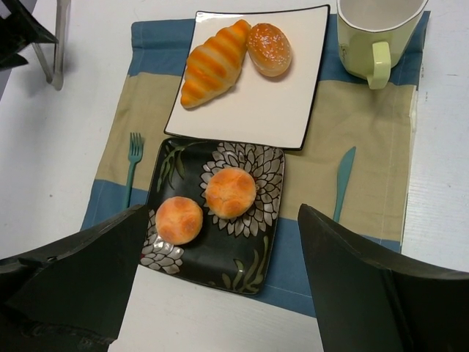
What forward advance puts the fingertips level with the striped croissant at (214,65)?
~29.8 cm

Would the gripper have to move left or right to meet the striped croissant at (214,65)?
left

How far left/right must the TCP travel to sit in line with the white plate at (266,111)?
right 4.9 cm

How much further along its pointing direction must the tool tip go to reach the level of the white plate at (266,111)?
~25.0 cm

Robot hand: nearer to the dark floral plate at (227,258) or to the teal fork at (135,148)?
the dark floral plate

